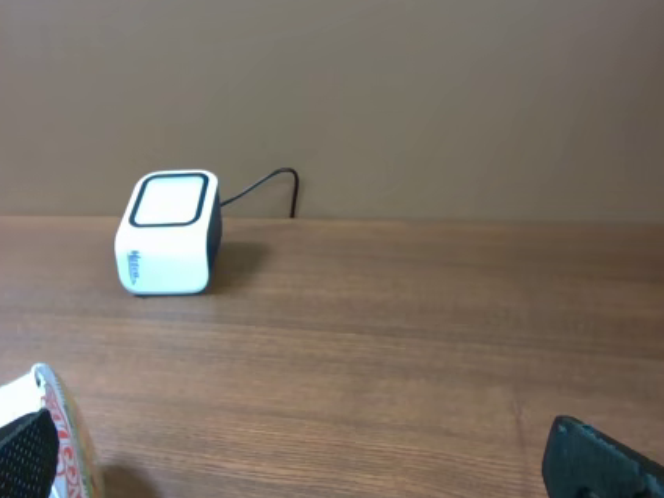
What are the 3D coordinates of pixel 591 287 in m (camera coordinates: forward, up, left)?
(0.478, -0.035, -0.236)

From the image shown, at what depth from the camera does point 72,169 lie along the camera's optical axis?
2.109 ft

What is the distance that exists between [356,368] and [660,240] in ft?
1.266

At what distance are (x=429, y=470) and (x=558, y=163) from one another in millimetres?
403

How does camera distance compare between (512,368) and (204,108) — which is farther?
(204,108)

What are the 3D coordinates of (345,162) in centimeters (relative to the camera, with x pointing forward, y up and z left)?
(59.9, 10.2, -1.5)

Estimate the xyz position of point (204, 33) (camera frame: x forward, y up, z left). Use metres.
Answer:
(0.547, 0.235, 0.140)

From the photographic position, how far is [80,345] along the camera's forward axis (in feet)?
1.365

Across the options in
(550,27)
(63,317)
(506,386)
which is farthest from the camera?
(550,27)

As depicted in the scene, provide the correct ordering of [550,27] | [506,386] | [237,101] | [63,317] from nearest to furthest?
[506,386] < [63,317] < [550,27] < [237,101]

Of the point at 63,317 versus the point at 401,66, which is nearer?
the point at 63,317

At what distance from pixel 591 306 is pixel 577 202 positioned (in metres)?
0.185

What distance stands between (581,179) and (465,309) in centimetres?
24.4

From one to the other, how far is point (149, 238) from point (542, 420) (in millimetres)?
353

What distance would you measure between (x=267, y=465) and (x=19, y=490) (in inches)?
9.54

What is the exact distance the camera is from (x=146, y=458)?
1.014 ft

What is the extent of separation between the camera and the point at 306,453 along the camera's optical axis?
312 mm

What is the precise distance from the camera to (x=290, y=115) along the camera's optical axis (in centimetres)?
57.9

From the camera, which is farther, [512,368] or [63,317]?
[63,317]

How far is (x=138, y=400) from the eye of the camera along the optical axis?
35.6 cm

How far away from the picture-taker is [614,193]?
583mm

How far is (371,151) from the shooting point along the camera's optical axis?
23.19 inches

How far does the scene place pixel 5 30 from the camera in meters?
0.568
